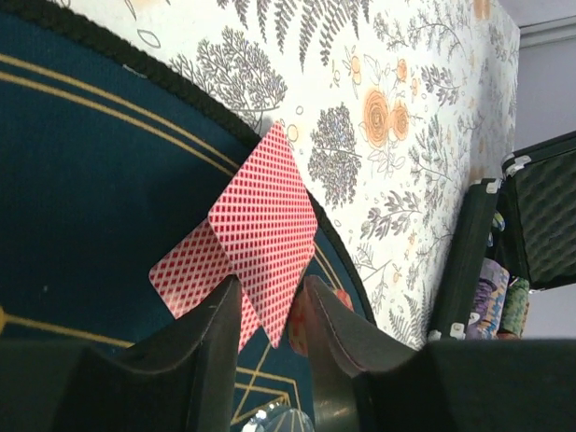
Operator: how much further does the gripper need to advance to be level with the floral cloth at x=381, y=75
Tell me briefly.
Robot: Something like 18.2 centimeters.
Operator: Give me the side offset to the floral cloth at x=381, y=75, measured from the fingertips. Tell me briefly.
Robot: From here, 7.3 centimeters to the right.
